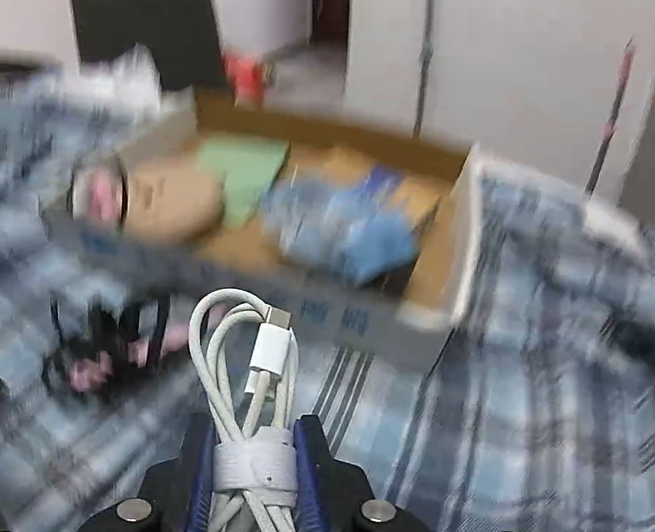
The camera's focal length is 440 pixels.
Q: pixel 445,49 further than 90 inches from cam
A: Nope.
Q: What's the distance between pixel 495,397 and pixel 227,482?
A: 5.9 inches.
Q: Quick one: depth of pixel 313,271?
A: 9.1 inches.
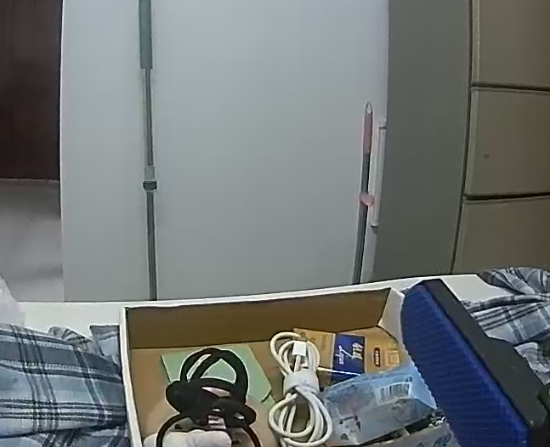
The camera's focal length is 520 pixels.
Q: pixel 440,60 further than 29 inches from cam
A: Yep.
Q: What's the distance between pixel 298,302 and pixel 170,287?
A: 45.0 inches.
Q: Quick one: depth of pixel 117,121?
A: 53.7 inches.
